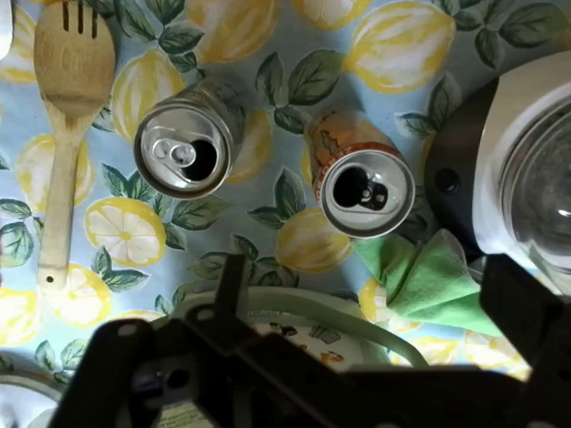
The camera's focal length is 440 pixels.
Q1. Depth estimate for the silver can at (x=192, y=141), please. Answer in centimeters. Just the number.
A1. 23.8

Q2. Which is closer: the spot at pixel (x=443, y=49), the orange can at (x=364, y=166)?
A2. orange can at (x=364, y=166)

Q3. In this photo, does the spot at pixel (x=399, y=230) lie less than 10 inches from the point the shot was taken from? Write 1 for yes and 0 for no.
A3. 0

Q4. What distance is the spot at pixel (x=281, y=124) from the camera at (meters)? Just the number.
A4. 0.384

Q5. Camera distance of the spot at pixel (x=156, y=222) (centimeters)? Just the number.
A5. 42.2

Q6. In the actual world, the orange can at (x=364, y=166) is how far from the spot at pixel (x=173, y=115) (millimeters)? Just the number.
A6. 107

